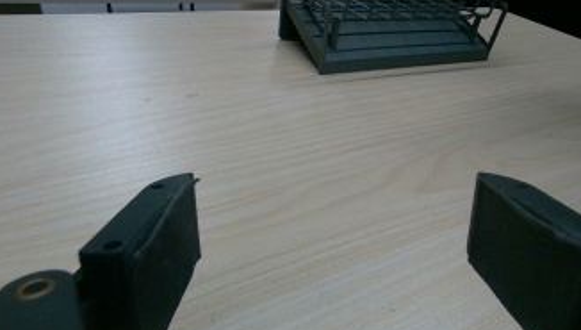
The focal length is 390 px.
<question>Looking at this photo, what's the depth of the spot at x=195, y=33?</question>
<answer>45.6cm</answer>
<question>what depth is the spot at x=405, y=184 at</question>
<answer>27.7cm</answer>
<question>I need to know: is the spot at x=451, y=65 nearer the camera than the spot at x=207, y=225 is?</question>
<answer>no</answer>
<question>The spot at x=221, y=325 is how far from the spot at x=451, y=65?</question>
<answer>44.6cm</answer>
